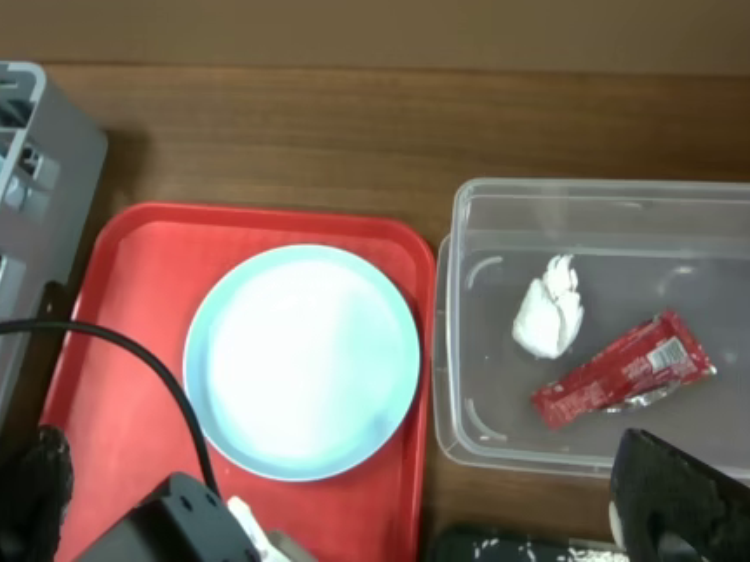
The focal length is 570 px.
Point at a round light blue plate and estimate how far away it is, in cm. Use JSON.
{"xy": [303, 359], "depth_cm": 45.6}
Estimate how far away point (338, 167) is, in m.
0.53
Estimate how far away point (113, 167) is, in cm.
55.3
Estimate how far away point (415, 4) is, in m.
0.49
